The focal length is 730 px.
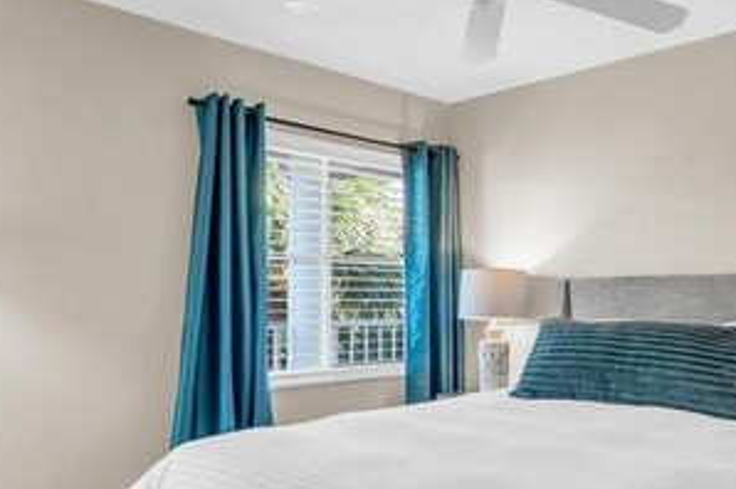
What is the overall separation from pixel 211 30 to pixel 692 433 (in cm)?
281

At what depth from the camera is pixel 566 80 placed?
13.2 ft

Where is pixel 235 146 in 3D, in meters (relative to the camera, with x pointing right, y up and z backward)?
(-0.59, 0.45, -3.66)

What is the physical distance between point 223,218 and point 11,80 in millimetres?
952

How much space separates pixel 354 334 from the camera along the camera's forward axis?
14.2 ft

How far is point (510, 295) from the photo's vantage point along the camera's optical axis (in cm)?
392

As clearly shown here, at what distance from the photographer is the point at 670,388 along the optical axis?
2485mm

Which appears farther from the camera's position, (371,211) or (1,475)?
(371,211)

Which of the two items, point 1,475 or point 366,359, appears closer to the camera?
point 1,475

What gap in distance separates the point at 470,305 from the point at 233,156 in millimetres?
1432

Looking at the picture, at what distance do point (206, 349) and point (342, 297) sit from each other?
3.16ft

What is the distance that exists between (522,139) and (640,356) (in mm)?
1922

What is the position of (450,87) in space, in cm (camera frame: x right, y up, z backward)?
(52, 92, -443)

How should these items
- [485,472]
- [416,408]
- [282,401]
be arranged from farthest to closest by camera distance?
[282,401]
[416,408]
[485,472]

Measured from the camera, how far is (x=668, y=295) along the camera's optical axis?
10.7 ft

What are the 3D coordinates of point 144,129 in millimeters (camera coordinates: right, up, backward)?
(-955, 493, -3528)

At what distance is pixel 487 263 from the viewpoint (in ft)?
14.6

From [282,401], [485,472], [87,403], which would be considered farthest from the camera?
[282,401]

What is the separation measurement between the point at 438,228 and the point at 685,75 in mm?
1688

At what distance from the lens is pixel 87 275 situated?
334 centimetres

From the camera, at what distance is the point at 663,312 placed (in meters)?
3.26

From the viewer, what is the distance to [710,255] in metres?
3.26

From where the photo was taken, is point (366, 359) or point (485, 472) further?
point (366, 359)
